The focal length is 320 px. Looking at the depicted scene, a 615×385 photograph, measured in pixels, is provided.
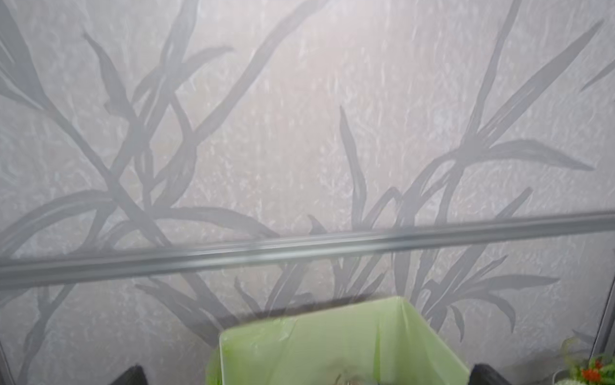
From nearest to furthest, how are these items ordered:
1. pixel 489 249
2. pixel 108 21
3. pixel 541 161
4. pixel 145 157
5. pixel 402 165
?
pixel 108 21 < pixel 145 157 < pixel 402 165 < pixel 541 161 < pixel 489 249

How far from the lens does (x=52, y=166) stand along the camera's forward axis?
45.2cm

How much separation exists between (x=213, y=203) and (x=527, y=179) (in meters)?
0.57

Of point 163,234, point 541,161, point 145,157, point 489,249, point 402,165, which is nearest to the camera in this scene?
point 145,157

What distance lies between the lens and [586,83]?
0.57m

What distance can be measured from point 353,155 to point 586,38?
43.0cm

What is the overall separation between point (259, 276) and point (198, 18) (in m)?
0.38

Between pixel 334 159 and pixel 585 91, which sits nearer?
pixel 334 159

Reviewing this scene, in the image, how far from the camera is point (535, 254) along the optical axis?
0.66 m

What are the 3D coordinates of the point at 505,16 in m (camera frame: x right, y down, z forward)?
(0.307, -0.254, 0.506)

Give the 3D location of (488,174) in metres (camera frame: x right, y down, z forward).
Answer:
(0.327, -0.030, 0.585)

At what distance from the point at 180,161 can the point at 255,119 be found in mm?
126

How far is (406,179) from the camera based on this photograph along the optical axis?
0.56 metres

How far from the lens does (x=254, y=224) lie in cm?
53.4

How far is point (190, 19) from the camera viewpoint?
0.43 metres

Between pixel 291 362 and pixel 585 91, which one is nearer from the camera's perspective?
pixel 291 362

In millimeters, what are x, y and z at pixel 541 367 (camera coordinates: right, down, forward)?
(554, 388, 761)

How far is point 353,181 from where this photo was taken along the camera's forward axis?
545 millimetres

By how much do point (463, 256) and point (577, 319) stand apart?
1.213 feet

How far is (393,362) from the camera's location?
0.52 m

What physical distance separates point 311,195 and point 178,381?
1.320ft

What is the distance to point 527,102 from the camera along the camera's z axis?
55.7 centimetres

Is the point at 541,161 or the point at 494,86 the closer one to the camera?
the point at 494,86
